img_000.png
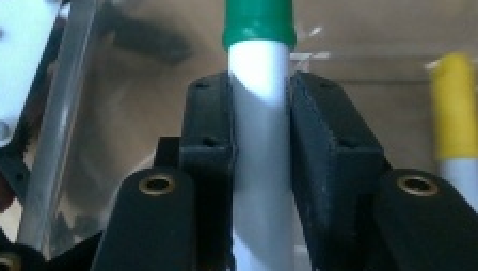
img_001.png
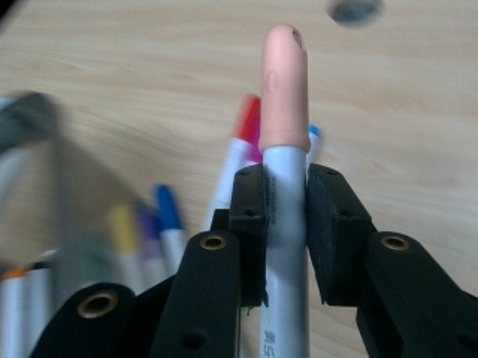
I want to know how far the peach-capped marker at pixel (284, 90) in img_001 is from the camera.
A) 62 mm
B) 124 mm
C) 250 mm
B
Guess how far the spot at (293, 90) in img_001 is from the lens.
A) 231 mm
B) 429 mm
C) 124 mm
C
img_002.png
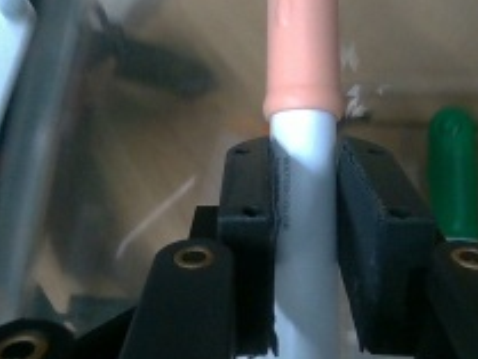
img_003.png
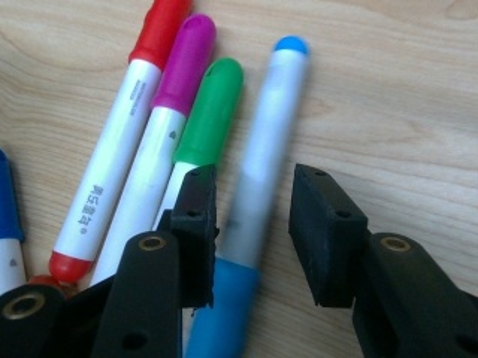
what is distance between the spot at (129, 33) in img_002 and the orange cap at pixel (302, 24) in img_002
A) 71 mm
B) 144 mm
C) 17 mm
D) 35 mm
B
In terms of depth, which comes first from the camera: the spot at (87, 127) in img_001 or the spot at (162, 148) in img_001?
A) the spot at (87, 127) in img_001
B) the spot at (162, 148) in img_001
B
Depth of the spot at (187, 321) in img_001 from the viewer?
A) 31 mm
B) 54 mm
B
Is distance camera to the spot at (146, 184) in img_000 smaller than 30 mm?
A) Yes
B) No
B
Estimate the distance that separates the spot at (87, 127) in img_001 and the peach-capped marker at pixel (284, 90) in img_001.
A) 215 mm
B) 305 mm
B
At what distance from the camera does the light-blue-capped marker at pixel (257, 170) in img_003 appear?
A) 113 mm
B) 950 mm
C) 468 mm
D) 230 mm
A
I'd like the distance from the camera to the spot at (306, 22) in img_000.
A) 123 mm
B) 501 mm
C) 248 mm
C
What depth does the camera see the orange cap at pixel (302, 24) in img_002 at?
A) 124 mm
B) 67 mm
A
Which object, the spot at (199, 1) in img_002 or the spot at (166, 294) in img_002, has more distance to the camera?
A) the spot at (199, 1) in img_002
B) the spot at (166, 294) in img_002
A
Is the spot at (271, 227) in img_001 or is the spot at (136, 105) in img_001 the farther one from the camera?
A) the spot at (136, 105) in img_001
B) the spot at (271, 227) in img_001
A
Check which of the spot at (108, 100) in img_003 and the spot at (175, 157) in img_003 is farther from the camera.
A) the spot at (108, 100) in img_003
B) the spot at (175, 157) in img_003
A
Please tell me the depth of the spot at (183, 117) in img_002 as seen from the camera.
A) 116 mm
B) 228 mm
B
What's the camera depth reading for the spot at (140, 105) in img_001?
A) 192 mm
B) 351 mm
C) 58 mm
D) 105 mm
B
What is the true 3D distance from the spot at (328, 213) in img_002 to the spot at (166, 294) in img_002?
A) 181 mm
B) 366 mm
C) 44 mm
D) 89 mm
C
